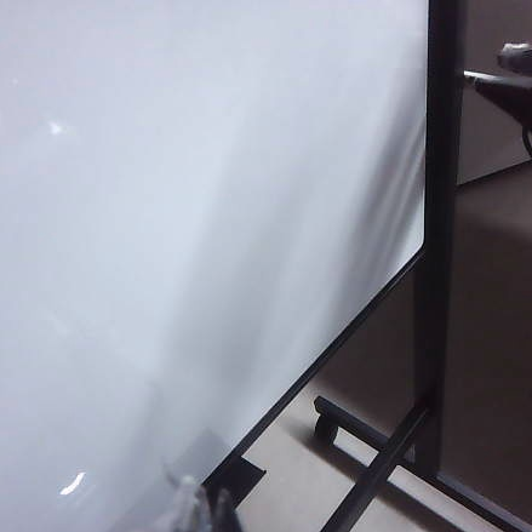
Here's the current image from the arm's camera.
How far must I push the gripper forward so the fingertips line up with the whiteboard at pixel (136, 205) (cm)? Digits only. 22.5
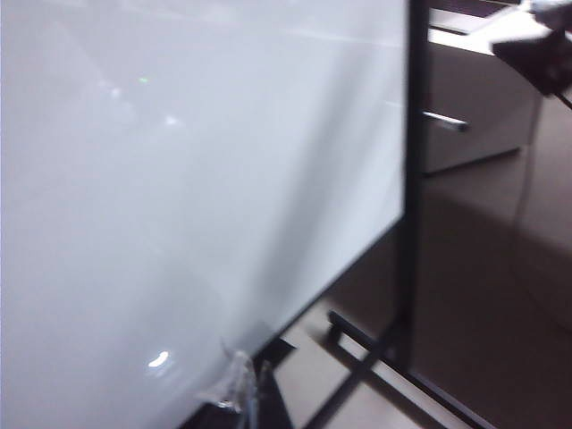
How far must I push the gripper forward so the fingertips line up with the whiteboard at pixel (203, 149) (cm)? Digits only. 28.6
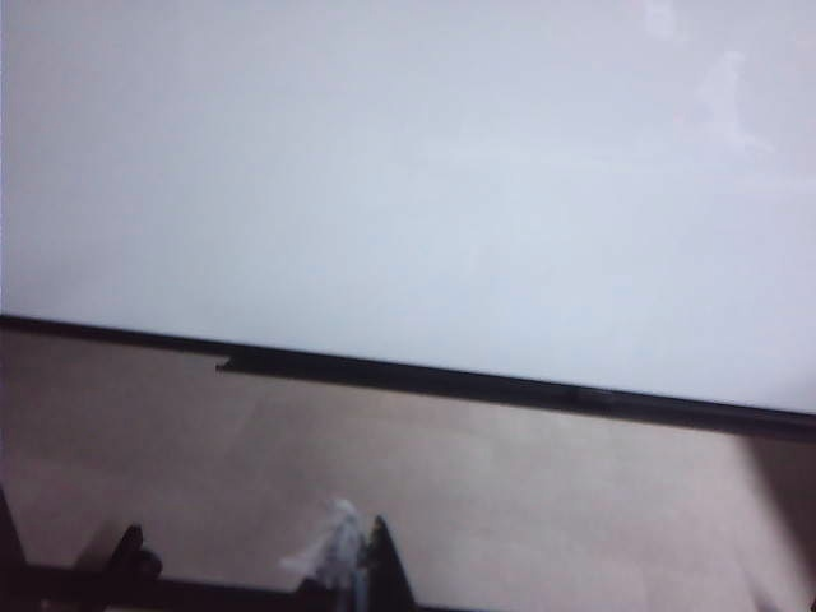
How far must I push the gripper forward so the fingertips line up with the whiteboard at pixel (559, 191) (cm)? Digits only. 36.5
